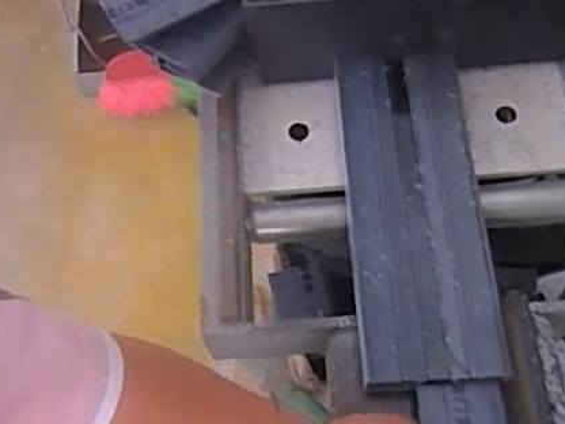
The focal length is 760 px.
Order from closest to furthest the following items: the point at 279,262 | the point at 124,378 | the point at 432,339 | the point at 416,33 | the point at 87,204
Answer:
the point at 124,378 → the point at 432,339 → the point at 416,33 → the point at 279,262 → the point at 87,204

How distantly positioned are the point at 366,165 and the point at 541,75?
20.7 cm

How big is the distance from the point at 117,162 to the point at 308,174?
98.5cm

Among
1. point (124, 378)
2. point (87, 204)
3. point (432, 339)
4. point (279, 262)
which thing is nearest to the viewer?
point (124, 378)

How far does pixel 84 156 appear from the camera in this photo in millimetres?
1602

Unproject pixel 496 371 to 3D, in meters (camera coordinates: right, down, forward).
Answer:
(0.162, 0.121, 0.577)

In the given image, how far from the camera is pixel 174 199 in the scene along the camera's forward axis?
1.551m

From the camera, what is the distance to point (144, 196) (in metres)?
1.554

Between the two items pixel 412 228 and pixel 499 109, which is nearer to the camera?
pixel 412 228

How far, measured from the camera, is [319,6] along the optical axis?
25.19 inches

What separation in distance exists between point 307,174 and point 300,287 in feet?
0.877

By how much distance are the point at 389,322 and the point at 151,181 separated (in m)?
1.058

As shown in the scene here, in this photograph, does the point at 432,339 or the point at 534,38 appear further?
the point at 534,38

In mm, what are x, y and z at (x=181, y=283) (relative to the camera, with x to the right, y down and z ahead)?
(-190, 134, 1436)

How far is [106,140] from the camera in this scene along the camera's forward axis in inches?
64.50

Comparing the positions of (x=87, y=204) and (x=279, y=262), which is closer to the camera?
(x=279, y=262)

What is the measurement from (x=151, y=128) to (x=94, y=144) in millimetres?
129

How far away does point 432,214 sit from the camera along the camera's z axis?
2.076 ft

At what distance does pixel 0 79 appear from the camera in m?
1.814

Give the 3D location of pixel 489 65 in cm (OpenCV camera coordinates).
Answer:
(20.1, -14.2, 73.9)

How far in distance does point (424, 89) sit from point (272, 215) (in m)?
0.182

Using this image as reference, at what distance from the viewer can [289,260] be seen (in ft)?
3.172

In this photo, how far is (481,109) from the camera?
71.9cm
